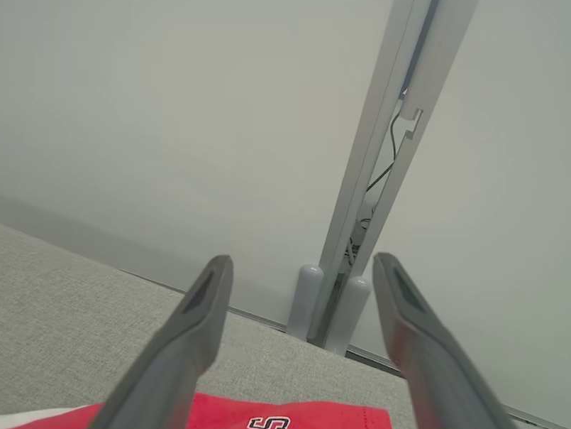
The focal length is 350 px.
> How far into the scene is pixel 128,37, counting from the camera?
16.0 inches.
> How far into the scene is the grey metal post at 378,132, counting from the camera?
15.4 inches.
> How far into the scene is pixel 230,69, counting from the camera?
15.6 inches.
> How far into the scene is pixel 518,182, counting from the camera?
14.6 inches.
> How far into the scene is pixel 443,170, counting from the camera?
15.4 inches.
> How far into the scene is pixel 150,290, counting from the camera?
12.1 inches.
